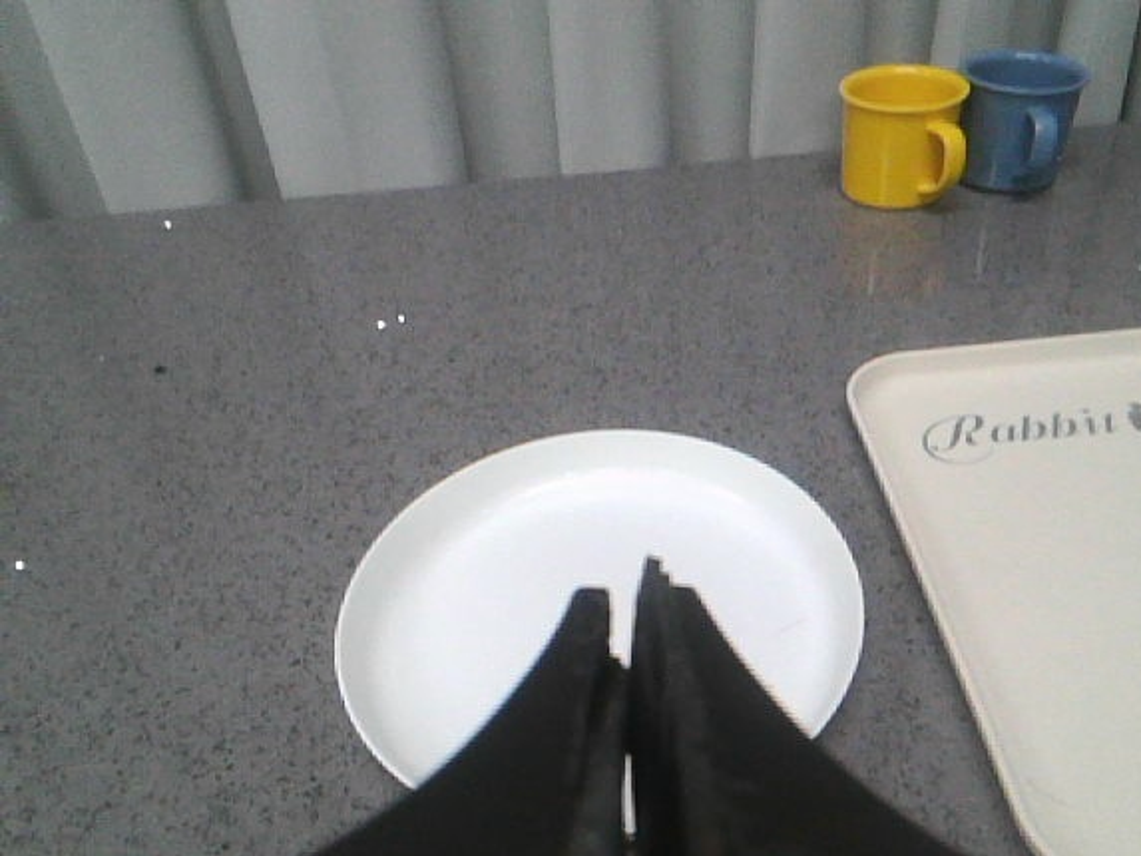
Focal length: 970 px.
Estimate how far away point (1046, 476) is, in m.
0.405
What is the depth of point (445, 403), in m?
0.487
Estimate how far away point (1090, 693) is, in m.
0.322
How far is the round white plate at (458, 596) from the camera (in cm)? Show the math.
Real size ≈ 18.7 cm
Edges: (337, 629), (852, 562)
Size in pixels = √((852 − 337)² + (629 − 562)²) = 519 px
Distance from the camera = focal length × real size ÷ size in pixels = 970 × 18.7 ÷ 519 = 34.9 cm
